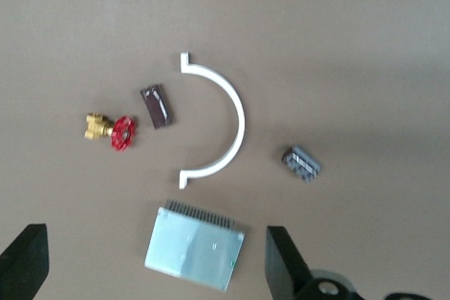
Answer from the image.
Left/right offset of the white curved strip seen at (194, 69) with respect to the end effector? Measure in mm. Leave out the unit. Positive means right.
30

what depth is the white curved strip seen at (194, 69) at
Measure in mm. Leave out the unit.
525

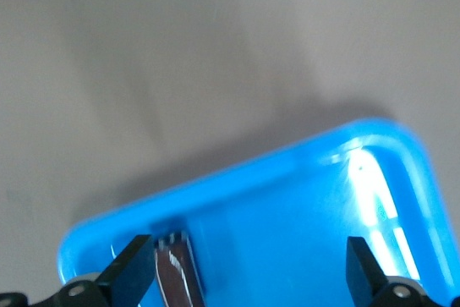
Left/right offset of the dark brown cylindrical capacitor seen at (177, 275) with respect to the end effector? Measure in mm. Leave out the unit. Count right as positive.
-53

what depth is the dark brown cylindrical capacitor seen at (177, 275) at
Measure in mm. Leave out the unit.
222

